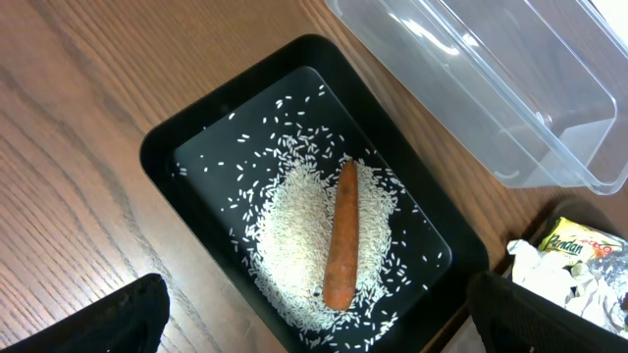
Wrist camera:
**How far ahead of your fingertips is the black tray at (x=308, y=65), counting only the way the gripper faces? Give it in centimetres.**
Approximately 25.0 centimetres.

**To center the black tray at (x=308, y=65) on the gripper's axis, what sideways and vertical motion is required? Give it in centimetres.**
Left 0.8 centimetres / up 3.4 centimetres.

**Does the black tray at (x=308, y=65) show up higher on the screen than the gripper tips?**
Yep.

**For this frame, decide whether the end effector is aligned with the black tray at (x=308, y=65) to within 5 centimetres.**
yep

